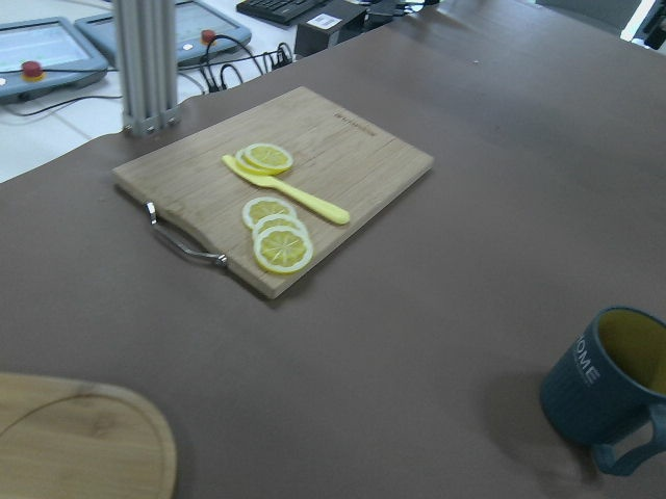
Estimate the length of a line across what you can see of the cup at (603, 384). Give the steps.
Actual span ≈ 12.6 cm
Opposite edges: (603, 310), (603, 471)
Span in the image = 471 − 310 = 161 px
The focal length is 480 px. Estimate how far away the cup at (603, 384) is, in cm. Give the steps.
Distance = focal length × actual span ÷ span in the image = 480 × 12.6 ÷ 161 = 37.6 cm
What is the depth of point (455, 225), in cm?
59.0
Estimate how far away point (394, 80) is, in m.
0.850
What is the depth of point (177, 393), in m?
0.377
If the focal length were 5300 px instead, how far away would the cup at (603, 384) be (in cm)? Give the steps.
Distance = focal length × actual span ÷ span in the image = 5300 × 12.6 ÷ 161 = 414.8 cm
